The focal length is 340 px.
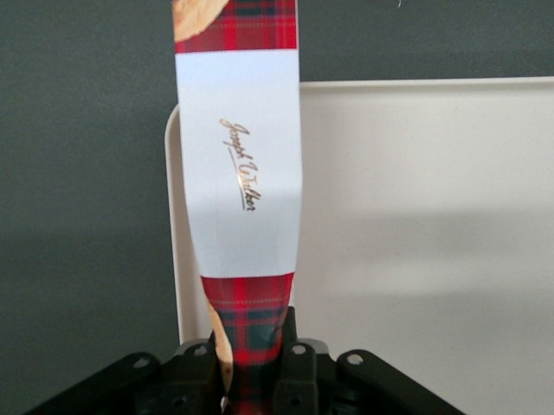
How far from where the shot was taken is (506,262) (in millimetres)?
225

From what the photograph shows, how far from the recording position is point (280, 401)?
8.4 centimetres

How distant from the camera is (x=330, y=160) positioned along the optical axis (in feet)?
0.711

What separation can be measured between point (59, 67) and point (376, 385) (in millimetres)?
249

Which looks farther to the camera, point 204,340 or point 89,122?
point 89,122

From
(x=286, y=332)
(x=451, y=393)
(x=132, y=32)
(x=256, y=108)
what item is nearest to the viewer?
(x=256, y=108)

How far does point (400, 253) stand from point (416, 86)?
10.8cm

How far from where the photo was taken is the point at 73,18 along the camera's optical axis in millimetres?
207

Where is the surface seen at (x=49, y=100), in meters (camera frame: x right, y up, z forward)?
(-0.149, 0.072, 0.216)

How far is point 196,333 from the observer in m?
0.234

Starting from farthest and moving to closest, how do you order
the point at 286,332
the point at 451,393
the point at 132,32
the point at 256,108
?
the point at 451,393, the point at 132,32, the point at 286,332, the point at 256,108

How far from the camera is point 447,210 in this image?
221 mm

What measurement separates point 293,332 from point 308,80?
152mm

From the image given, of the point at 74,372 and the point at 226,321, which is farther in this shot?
the point at 74,372

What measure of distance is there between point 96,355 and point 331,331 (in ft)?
0.566

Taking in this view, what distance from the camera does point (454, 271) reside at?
227mm

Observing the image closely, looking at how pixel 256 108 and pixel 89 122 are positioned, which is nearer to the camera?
pixel 256 108

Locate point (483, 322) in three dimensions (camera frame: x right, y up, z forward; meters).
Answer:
(0.142, -0.077, 0.232)

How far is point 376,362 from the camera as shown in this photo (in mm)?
106

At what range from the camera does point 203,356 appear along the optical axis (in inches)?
4.46

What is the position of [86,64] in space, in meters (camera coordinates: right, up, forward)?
(-0.122, 0.094, 0.212)

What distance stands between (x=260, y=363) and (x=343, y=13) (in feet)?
0.653

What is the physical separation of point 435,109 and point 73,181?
24.2 cm
